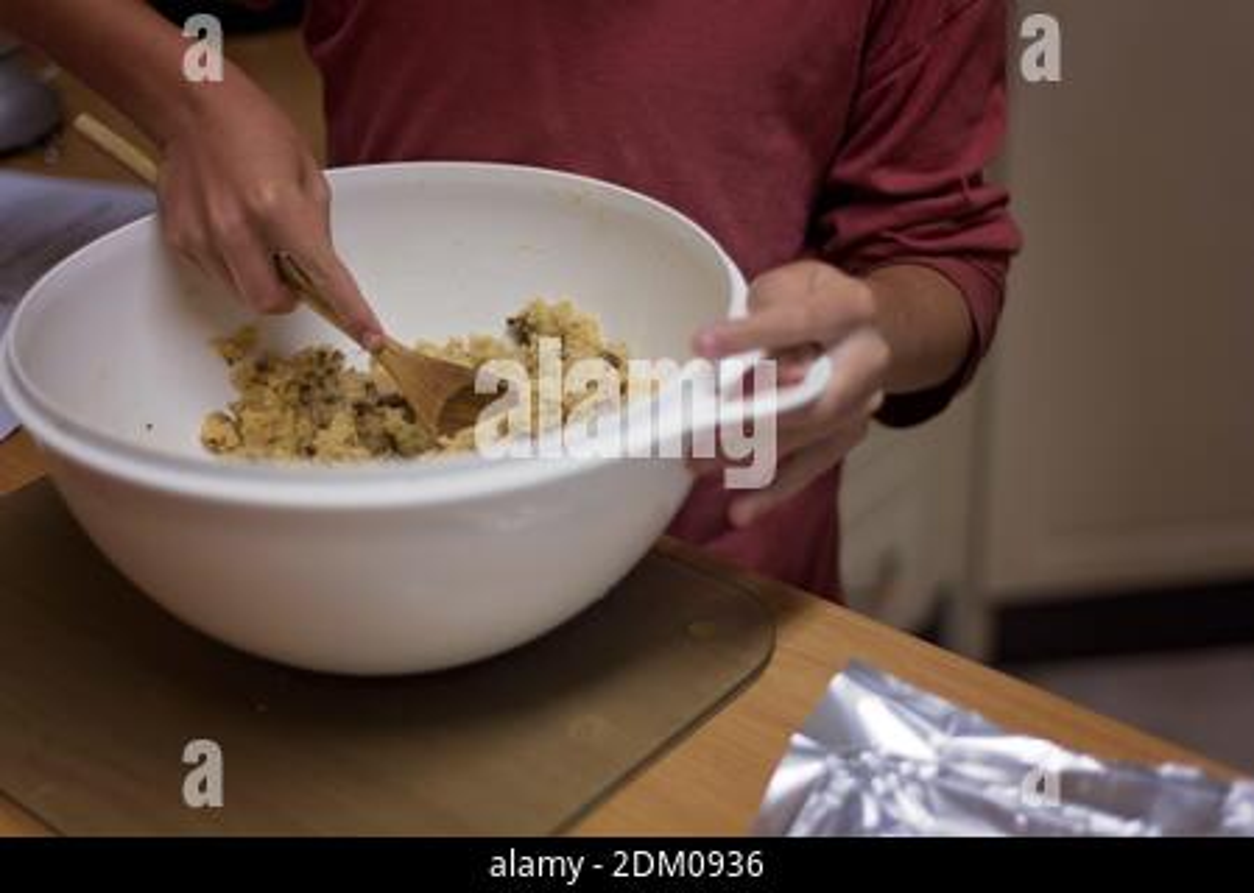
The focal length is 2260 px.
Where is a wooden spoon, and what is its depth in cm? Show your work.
Pixel: (403, 366)
Opposite edges: (79, 115), (476, 417)
Apparent size = √((476 - 79)² + (417 - 115)²) = 499 px
Real size ≈ 24.0 cm
Depth = focal length × real size / apparent size = 2260 × 24.0 / 499 = 108.7 cm
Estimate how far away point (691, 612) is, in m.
1.04
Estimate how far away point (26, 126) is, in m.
1.54
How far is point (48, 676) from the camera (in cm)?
100.0
